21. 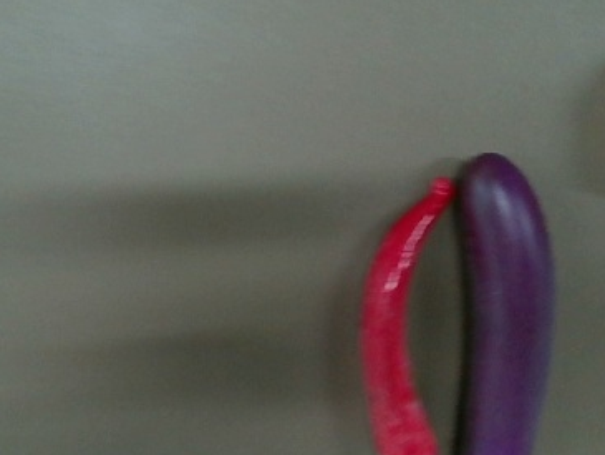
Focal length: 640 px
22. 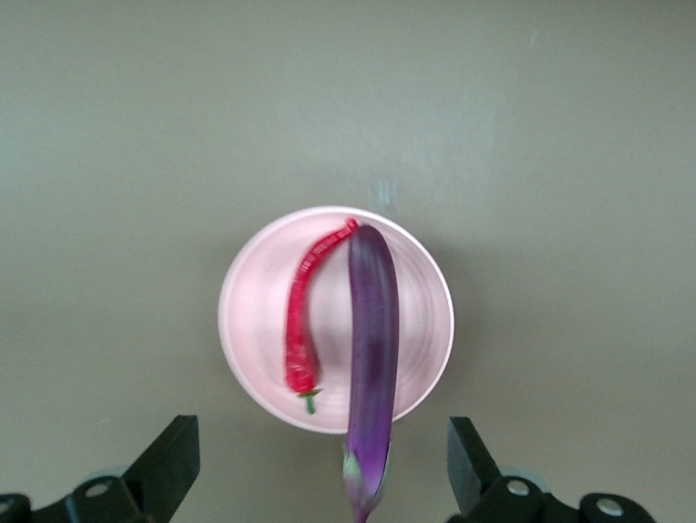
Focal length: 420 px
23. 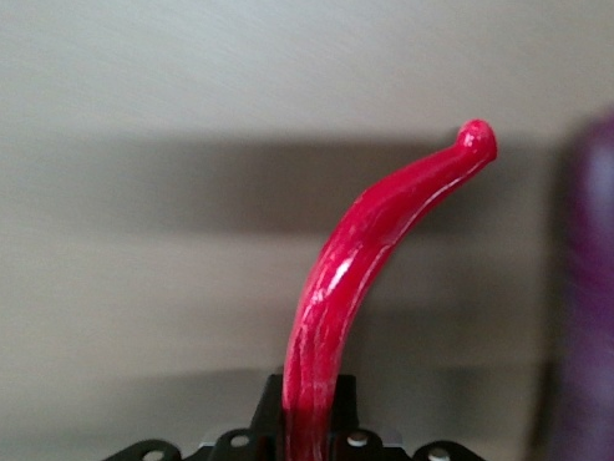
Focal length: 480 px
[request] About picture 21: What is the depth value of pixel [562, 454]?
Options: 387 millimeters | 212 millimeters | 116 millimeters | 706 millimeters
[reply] 387 millimeters
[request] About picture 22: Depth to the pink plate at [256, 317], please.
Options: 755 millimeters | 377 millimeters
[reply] 377 millimeters
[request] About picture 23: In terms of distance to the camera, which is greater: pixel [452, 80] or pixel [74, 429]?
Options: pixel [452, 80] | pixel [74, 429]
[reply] pixel [74, 429]
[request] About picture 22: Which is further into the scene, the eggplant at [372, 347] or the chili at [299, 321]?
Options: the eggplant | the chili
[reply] the chili
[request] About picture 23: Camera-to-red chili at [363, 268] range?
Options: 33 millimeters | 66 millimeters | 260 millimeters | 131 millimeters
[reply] 131 millimeters
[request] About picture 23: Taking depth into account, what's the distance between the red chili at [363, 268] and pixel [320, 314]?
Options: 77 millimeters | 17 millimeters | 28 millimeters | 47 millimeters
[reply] 17 millimeters
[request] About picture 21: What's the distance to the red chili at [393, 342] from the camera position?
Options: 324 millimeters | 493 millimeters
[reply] 324 millimeters
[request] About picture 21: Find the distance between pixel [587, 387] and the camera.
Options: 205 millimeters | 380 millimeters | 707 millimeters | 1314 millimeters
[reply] 380 millimeters
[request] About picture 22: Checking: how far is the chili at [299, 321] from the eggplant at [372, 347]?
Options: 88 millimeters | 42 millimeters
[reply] 88 millimeters
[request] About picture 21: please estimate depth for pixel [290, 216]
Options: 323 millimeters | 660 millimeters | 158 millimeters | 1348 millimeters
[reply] 323 millimeters
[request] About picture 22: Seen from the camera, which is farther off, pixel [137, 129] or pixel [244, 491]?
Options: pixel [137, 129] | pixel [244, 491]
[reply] pixel [244, 491]
